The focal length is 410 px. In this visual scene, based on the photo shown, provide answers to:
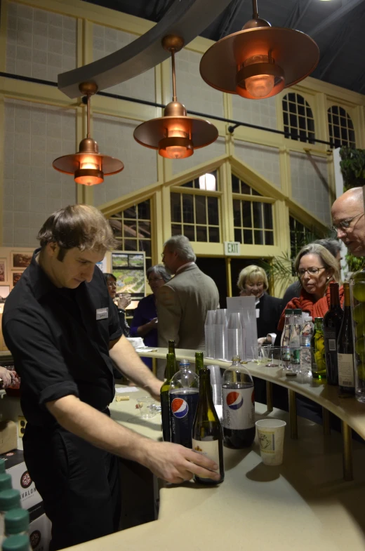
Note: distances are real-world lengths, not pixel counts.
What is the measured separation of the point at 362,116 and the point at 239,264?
4.66 m

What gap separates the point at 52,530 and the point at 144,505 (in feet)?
3.57

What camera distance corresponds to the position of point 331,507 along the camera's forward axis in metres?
1.13

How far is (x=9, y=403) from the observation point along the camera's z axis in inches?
107

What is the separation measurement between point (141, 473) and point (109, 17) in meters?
6.89

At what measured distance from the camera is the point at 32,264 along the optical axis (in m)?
1.53

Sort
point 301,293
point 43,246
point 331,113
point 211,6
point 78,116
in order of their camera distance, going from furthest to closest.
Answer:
point 331,113 > point 78,116 > point 301,293 > point 211,6 > point 43,246

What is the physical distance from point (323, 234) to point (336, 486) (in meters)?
7.28

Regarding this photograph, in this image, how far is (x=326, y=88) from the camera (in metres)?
8.62

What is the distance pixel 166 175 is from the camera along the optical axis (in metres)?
6.79

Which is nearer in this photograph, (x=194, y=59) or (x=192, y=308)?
(x=192, y=308)

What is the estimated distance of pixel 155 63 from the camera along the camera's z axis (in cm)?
243

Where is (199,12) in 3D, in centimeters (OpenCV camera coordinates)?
(8, -123, 194)

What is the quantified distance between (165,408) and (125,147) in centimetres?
576

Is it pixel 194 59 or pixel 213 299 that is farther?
pixel 194 59

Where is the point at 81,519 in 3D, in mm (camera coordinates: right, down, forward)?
(-347, 842, 1428)

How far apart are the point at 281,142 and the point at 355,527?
789 cm

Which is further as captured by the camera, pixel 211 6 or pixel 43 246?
pixel 211 6

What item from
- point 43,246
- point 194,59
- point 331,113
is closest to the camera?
point 43,246

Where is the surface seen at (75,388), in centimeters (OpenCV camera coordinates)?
(-33, 35, 128)

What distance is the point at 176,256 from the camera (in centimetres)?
317

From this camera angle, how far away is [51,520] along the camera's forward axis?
1491mm

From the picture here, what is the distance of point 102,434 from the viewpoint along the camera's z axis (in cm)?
121
